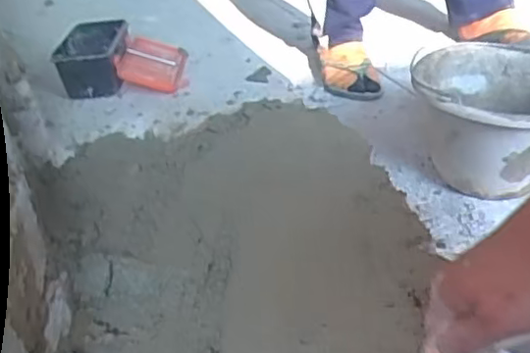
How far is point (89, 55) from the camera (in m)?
0.872
